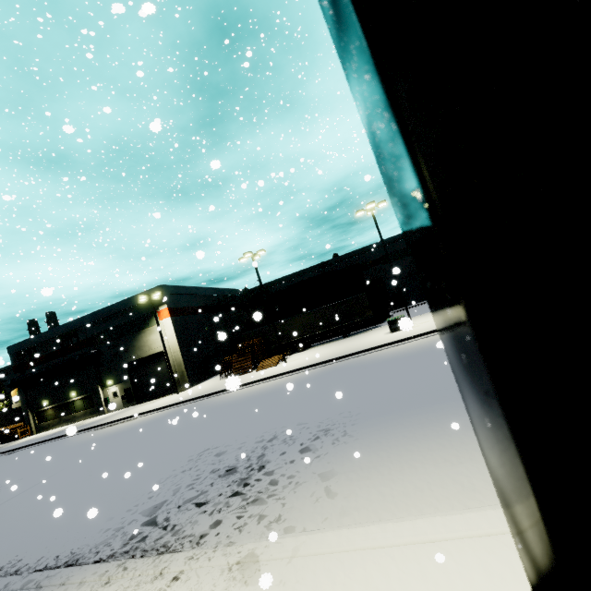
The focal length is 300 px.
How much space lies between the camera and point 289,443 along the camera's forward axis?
28.6 feet

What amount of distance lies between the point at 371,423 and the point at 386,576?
16.5 ft

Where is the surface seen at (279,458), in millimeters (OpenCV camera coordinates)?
(-434, 4374, 7930)

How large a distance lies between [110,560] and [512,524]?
8.18 m

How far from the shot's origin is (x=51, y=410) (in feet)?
113

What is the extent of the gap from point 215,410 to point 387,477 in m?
13.0

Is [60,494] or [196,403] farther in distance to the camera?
[196,403]

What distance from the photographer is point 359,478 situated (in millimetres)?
5867

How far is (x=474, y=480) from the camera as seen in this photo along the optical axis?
15.7 feet

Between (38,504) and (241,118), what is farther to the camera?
(241,118)

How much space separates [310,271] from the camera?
160 ft

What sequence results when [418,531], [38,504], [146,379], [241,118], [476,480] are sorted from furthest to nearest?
[146,379], [241,118], [38,504], [476,480], [418,531]

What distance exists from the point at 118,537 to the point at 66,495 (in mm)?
5994

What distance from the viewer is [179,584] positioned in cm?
427

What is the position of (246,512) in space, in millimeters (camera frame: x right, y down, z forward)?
(-995, 4381, 5953)

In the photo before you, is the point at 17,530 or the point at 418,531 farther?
the point at 17,530

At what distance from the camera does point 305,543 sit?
4199 mm

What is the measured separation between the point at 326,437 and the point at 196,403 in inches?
616

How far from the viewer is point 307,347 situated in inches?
1245

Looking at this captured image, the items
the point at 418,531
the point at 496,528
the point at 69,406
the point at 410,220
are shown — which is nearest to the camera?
the point at 410,220

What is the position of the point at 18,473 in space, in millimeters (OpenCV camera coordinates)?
(-15964, 10227, 17000)

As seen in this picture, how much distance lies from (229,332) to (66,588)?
35794 mm

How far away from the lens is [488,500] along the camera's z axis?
14.2 feet
